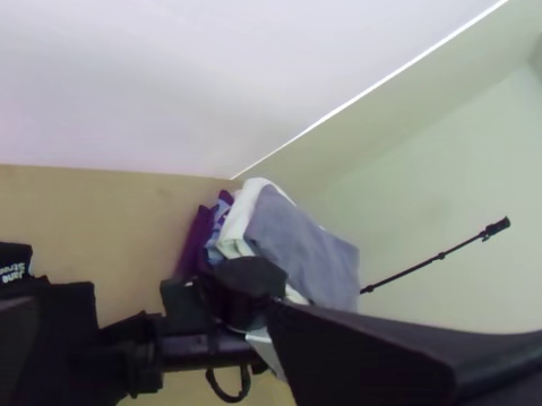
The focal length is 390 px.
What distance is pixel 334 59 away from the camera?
88.1 centimetres

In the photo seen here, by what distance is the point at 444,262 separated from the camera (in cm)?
190.4

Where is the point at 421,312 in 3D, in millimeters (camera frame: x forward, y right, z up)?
(1945, 843, -561)

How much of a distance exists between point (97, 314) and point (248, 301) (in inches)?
8.89

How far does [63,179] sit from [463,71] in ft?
4.936

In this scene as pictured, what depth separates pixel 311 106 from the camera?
42.25 inches

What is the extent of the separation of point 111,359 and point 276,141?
3.022 feet

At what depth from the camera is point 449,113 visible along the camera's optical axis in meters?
1.919

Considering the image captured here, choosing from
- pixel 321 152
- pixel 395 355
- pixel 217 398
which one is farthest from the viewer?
pixel 321 152

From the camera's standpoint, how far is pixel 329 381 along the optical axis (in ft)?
0.269

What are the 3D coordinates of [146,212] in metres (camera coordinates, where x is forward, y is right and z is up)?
(0.622, -0.205, -0.015)

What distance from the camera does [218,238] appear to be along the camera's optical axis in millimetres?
592

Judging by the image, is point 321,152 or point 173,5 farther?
point 321,152

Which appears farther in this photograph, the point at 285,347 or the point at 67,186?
the point at 67,186

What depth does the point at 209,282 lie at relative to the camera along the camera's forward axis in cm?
37.8

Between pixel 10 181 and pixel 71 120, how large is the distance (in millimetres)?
223

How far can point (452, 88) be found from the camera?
153.7 centimetres

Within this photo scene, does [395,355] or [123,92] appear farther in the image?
[123,92]

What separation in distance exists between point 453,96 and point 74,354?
5.994ft

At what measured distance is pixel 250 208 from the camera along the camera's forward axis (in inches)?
24.91

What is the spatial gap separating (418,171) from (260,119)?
128.9 centimetres

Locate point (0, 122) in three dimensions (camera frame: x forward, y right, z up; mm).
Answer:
(504, -422, 136)

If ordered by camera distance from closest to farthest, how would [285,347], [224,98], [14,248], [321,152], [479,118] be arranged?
[285,347]
[14,248]
[224,98]
[321,152]
[479,118]
